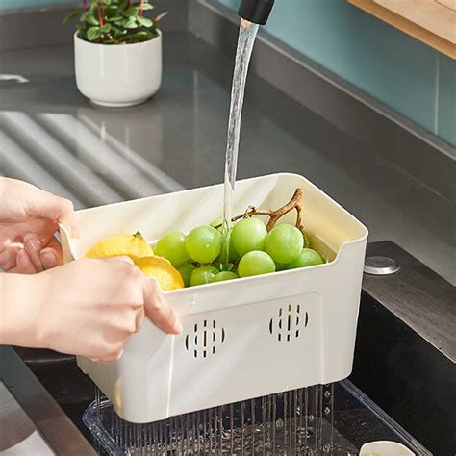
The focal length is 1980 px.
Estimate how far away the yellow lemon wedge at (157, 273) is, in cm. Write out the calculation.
Edge pixels: (143, 256), (180, 289)
Actual size: about 3.6 cm
Size in the image = sqrt((180 - 143)^2 + (289 - 256)^2) = 50 px
Depth = focal length * actual size / size in the image = 1980 * 3.6 / 50 = 142.6 cm
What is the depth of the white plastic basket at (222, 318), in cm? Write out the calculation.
Edge pixels: (77, 359), (359, 304)
Actual size: about 21.3 cm
Size in the image = sqrt((359 - 77)^2 + (359 - 304)^2) = 287 px
Depth = focal length * actual size / size in the image = 1980 * 21.3 / 287 = 146.9 cm
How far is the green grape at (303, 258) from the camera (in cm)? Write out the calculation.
Edge pixels: (287, 267), (323, 260)
Actual size: about 2.8 cm
Size in the image = sqrt((323 - 287)^2 + (267 - 260)^2) = 37 px
Depth = focal length * actual size / size in the image = 1980 * 2.8 / 37 = 149.8 cm
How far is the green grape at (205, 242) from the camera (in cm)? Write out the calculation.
Edge pixels: (203, 225), (203, 264)
Actual size: about 2.9 cm
Size in the image = 264 - 225 = 39 px
Depth = focal length * actual size / size in the image = 1980 * 2.9 / 39 = 147.2 cm
